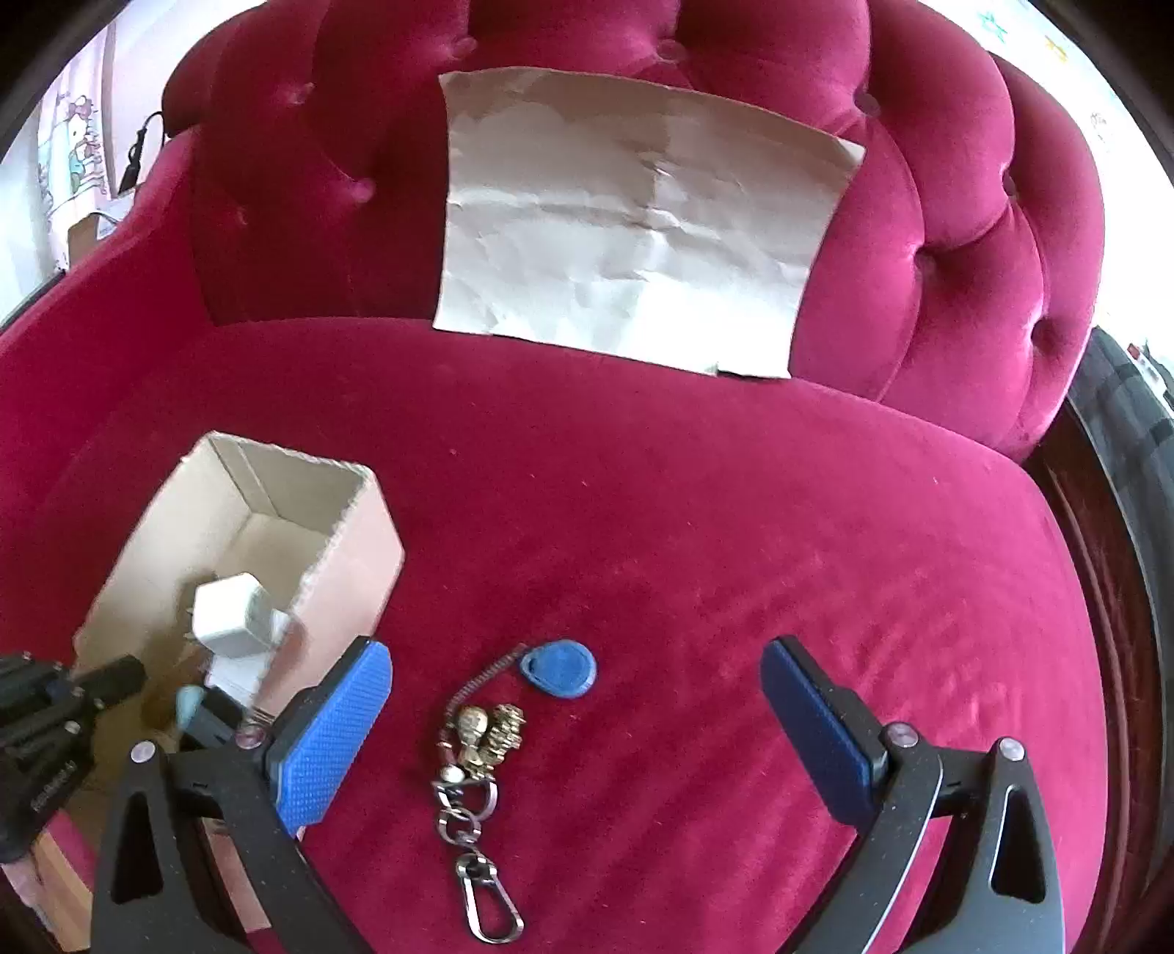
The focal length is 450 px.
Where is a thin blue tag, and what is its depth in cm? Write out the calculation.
Location: (560, 668)
Opposite edges: (530, 649), (592, 686)
Apparent span = √((592 − 530)² + (686 − 649)²) = 72 px
Physical span ≈ 3.3 cm
Distance = focal length × physical span ÷ apparent span = 450 × 3.3 ÷ 72 = 20.6 cm
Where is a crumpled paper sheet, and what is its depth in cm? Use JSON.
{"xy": [639, 221], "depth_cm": 30.1}
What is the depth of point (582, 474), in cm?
26.7
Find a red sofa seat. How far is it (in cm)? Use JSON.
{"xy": [734, 558], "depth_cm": 23.7}
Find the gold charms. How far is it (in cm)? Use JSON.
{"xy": [489, 731], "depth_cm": 17.7}
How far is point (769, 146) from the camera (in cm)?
21.5
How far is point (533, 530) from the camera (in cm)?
24.1
